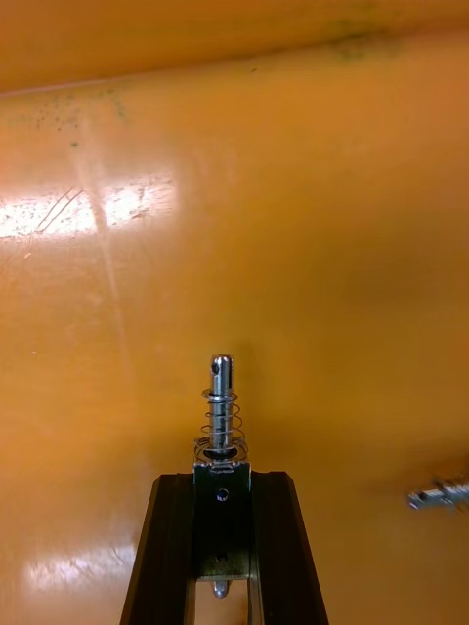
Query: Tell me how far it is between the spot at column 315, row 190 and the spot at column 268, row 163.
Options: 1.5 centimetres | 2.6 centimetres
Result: 1.5 centimetres
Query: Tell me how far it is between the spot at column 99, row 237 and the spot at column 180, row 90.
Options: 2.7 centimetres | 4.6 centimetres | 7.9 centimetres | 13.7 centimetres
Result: 4.6 centimetres
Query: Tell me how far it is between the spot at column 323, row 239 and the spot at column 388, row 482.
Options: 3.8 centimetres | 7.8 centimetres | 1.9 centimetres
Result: 7.8 centimetres
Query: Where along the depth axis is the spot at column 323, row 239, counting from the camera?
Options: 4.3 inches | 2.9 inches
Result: 4.3 inches
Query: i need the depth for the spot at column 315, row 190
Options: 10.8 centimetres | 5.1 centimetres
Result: 10.8 centimetres
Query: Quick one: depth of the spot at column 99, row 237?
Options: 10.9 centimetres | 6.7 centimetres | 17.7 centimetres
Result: 10.9 centimetres
